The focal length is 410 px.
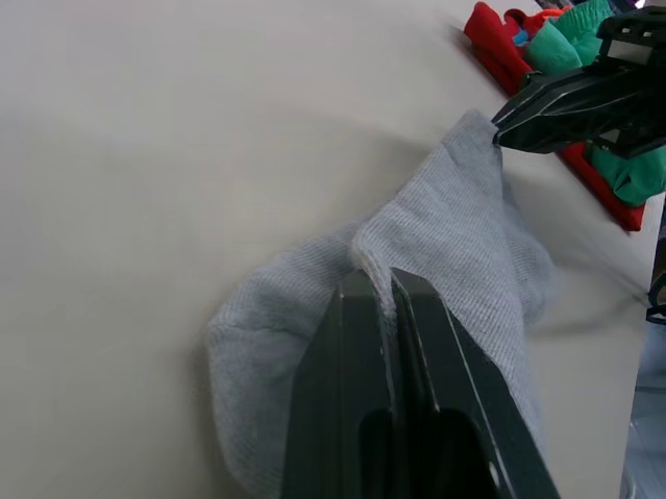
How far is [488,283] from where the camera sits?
0.387ft

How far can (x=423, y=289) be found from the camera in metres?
0.080

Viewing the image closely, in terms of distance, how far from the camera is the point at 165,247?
0.360 ft

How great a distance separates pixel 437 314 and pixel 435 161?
0.308 feet

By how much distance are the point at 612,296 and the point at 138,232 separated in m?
0.271

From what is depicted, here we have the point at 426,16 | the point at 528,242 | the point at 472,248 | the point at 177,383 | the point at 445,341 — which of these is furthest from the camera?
the point at 426,16

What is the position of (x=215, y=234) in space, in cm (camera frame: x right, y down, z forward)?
(-3.4, -0.4, 11.9)

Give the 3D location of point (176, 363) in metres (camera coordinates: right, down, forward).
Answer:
(-0.037, 0.027, 0.096)

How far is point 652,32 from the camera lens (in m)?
0.185

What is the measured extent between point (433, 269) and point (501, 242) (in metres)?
0.042

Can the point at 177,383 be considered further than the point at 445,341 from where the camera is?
Yes

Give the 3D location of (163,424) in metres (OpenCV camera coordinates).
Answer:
(-0.037, 0.038, 0.088)

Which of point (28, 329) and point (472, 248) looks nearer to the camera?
point (28, 329)

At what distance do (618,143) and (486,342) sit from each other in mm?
167

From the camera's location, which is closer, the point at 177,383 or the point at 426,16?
the point at 177,383

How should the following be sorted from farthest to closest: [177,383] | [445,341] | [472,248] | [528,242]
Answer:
[528,242] > [472,248] > [177,383] > [445,341]

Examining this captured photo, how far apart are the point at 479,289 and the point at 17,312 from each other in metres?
0.113

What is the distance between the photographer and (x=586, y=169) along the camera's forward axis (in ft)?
1.091

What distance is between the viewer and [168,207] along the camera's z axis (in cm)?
11.6

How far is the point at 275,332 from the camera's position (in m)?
0.099

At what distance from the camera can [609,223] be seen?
0.318 m

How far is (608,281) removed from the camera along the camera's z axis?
0.260 metres

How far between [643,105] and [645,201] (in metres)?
0.225
